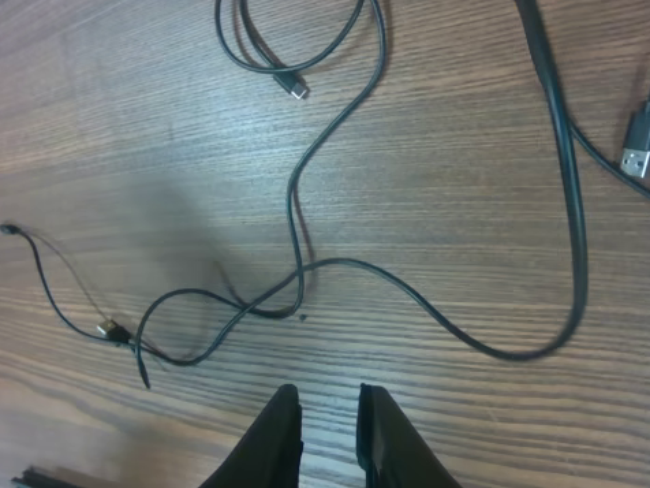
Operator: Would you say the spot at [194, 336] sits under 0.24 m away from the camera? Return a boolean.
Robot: False
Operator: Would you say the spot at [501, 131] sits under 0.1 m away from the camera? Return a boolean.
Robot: False
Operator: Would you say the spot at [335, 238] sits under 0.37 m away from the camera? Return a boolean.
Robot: True
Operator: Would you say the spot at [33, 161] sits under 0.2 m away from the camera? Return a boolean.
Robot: False
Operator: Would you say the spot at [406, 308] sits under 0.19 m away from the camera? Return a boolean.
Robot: False
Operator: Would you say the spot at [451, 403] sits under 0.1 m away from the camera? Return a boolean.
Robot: False
